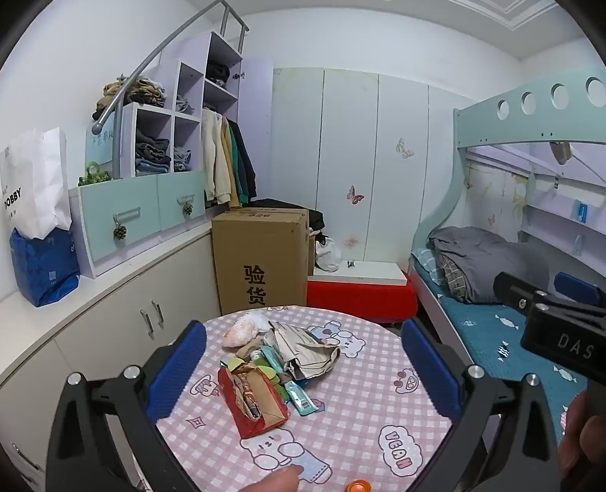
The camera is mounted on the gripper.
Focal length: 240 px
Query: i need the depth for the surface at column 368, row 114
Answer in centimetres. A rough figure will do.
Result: 146
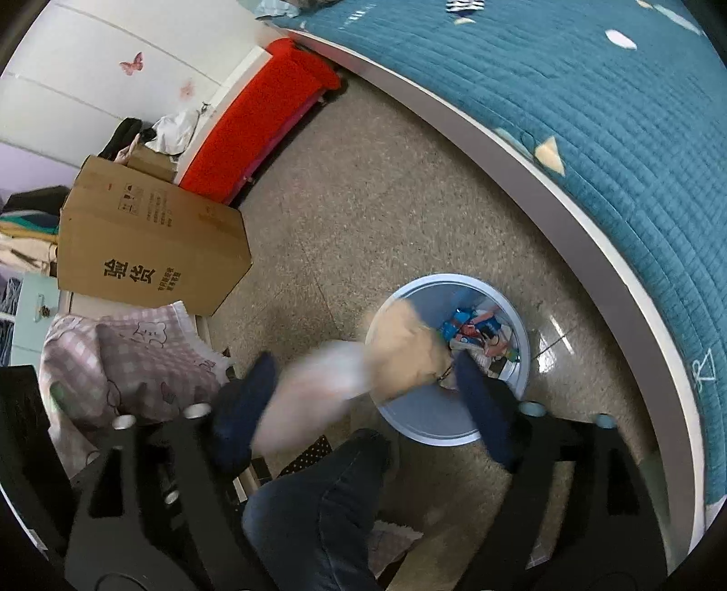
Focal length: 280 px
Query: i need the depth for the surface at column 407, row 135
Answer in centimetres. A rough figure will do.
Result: 79
